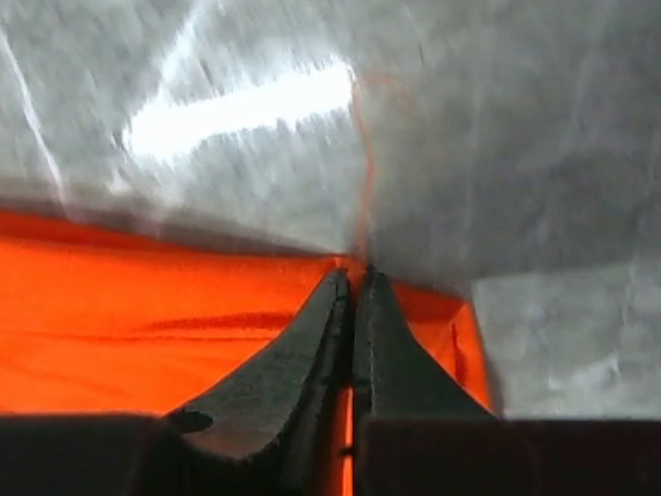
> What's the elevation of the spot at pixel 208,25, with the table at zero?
0 mm
